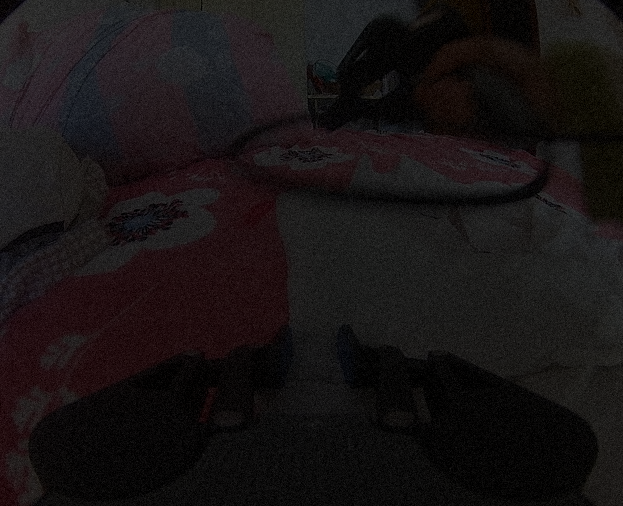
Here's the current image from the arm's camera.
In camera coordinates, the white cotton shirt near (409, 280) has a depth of 0.186 m.
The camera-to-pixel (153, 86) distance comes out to 0.436 m.
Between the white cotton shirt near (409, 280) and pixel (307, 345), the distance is 0.081 m.
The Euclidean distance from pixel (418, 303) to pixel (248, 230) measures 0.193 m.
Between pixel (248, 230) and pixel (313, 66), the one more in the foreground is pixel (248, 230).
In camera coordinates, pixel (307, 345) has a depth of 0.155 m.
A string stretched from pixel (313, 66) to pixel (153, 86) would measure 1.832 m.
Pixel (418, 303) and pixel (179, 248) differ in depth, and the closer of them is pixel (418, 303).
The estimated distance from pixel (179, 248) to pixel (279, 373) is 0.217 m.
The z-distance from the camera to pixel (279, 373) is 0.095 m.
